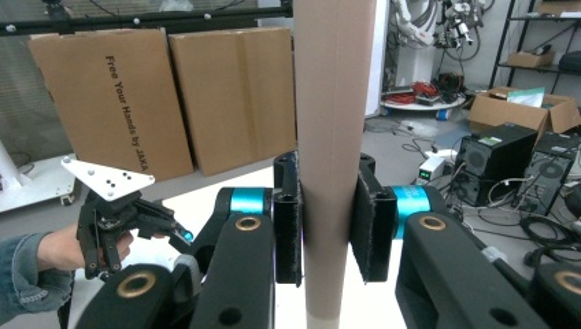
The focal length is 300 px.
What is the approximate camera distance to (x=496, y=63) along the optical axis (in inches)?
109.81

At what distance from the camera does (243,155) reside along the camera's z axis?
85.40 inches

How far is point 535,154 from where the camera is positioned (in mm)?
1416

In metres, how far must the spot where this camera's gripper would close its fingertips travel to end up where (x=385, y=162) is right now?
2.152

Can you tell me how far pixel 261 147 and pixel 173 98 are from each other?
2.257ft

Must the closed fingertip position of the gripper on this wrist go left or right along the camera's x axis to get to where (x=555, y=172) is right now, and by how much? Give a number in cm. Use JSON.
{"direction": "right", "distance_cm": 122.3}

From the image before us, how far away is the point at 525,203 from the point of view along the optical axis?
1.503 meters

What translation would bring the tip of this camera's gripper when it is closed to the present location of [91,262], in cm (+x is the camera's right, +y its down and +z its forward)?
(-22.9, 10.2, 21.3)

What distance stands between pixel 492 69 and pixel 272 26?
90.41 inches

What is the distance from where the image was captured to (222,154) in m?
2.081

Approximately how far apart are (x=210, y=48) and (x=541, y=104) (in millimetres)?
2447

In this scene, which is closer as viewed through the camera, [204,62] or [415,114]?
[204,62]

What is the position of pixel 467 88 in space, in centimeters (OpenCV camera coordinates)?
(182.4, -77.9, 305.3)

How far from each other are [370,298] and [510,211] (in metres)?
1.543

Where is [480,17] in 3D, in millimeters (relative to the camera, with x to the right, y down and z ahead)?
(1755, -1362, 2741)

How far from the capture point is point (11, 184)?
1.927 metres

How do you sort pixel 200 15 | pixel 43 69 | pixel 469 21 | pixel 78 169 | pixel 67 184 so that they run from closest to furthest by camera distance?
pixel 78 169 < pixel 200 15 < pixel 43 69 < pixel 67 184 < pixel 469 21

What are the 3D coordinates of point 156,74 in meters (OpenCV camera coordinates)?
(-0.807, -0.537, 1.786)

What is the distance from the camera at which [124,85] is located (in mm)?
1720

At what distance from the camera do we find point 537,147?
1441mm

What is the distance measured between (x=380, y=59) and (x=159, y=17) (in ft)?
6.251

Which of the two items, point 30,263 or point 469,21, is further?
point 469,21

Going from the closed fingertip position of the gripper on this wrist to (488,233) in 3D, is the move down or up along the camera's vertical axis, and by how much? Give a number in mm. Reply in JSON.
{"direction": "down", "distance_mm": 331}

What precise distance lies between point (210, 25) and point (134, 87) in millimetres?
616

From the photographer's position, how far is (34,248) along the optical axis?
1.324 feet

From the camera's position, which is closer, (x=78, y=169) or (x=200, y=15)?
(x=78, y=169)

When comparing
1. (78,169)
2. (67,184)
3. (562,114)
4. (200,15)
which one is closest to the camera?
(78,169)
